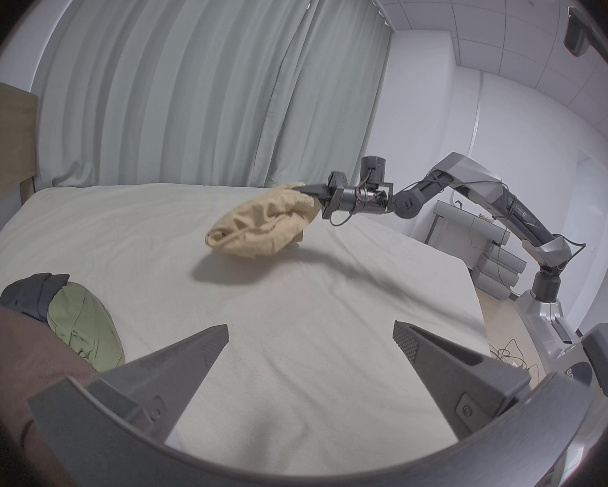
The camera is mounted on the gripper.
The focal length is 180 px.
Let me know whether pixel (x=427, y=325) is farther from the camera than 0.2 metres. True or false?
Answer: true
